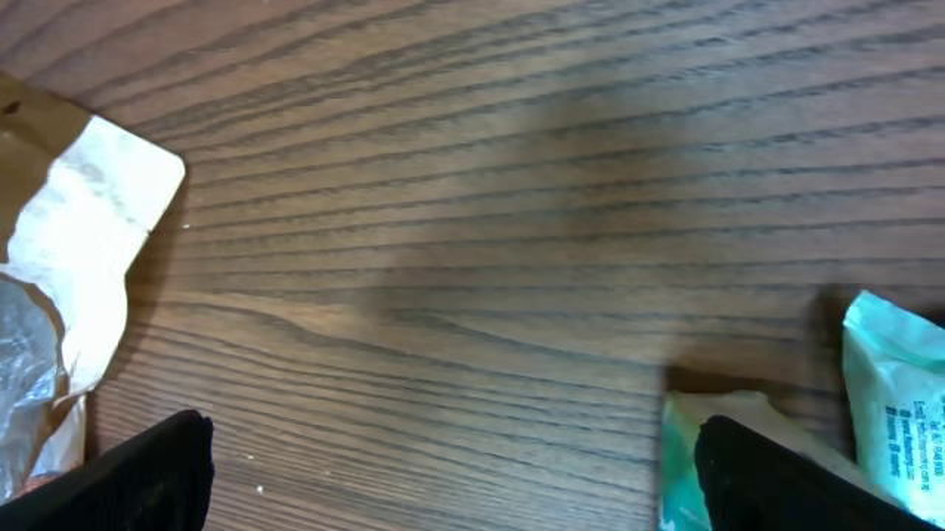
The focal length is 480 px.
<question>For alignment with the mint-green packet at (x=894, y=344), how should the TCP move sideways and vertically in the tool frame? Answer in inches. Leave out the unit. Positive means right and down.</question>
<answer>[3.5, -0.6]</answer>
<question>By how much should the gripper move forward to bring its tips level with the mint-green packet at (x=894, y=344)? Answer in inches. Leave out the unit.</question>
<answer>0.4</answer>
